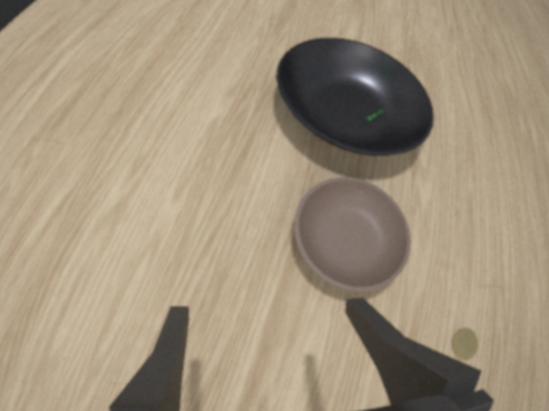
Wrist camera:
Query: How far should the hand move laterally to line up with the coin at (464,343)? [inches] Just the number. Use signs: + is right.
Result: 6.2
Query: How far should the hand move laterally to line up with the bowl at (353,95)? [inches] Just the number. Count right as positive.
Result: 4.3
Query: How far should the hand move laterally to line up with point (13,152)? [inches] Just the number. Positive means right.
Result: -7.9
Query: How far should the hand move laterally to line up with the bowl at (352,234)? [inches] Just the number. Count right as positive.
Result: 3.0
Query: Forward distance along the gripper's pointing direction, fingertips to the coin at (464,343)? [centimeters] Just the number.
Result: 6.2
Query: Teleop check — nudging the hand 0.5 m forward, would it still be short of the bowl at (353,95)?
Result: No
